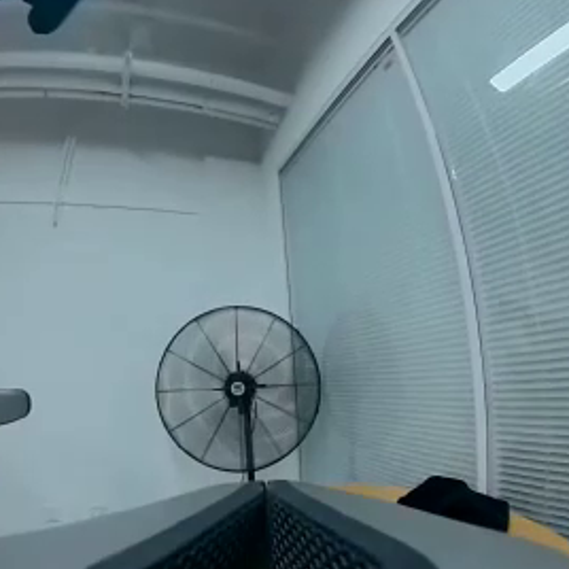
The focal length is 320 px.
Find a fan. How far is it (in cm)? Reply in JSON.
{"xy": [238, 378], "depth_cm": 144.2}
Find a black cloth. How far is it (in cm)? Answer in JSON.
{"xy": [440, 495], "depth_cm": 56.0}
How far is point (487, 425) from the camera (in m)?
0.758
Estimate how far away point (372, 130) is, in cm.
119.5
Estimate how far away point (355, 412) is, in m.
1.275
